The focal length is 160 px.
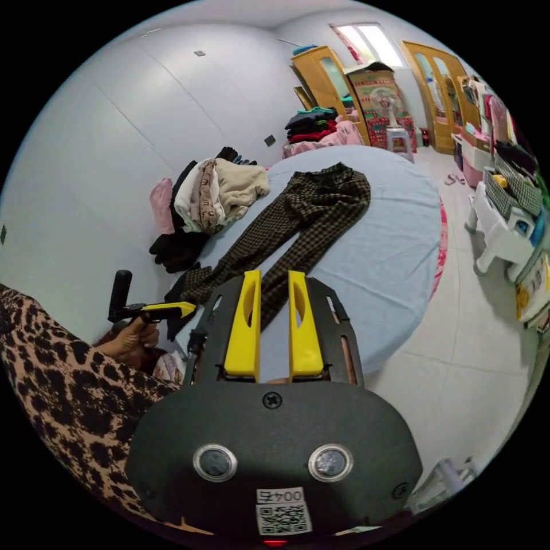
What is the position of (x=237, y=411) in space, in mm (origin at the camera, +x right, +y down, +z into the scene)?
(-13, 45, 43)

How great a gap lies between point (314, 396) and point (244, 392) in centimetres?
2.5

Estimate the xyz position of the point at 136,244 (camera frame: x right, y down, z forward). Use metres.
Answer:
(-1.123, -0.274, 0.983)

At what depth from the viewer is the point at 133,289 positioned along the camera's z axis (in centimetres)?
99.9

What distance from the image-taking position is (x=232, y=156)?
3.540ft

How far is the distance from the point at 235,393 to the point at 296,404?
2.2cm

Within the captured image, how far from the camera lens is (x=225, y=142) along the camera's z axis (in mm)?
1368

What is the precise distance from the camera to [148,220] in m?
1.027

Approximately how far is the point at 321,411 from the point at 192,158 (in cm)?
187.5

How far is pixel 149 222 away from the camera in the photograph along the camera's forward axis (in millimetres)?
1036

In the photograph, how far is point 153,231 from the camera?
1.070 meters

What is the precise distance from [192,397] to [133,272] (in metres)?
1.449

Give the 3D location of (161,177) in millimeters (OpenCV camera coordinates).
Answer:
(-1013, -904, 1032)

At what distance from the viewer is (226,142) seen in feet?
4.524

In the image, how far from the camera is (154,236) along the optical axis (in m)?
1.081

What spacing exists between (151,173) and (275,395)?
1720 mm

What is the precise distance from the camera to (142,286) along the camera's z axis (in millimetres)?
1055
